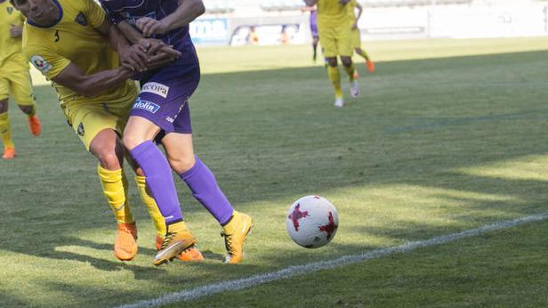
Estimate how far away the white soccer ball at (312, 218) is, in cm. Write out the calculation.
Edges: (312, 194), (312, 248)
Actual size ≈ 29.0 cm
Apparent size = 248 - 194 = 54 px
Focal length ≈ 2200 px
Depth = focal length × actual size / apparent size = 2200 × 29.0 / 54 = 1181.5 cm
